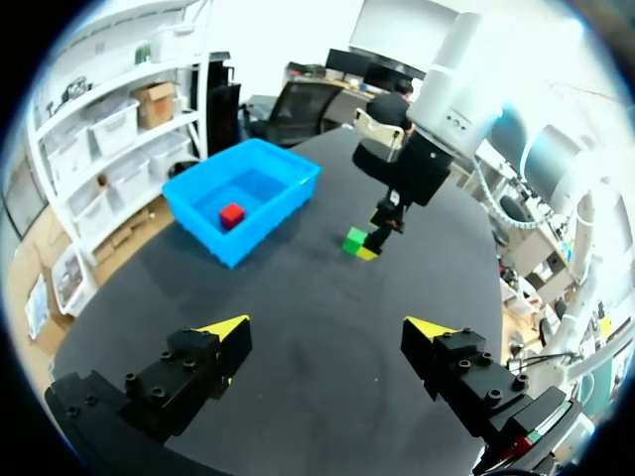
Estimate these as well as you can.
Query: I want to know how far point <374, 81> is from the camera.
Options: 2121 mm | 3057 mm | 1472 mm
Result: 2121 mm
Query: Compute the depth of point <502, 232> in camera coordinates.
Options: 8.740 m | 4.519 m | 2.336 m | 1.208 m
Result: 1.208 m
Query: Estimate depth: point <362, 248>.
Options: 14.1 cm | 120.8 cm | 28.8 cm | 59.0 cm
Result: 28.8 cm
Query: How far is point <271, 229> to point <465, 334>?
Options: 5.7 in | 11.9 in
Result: 11.9 in
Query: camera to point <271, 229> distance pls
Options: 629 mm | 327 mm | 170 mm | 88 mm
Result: 327 mm
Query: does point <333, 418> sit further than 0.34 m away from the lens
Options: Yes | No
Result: No
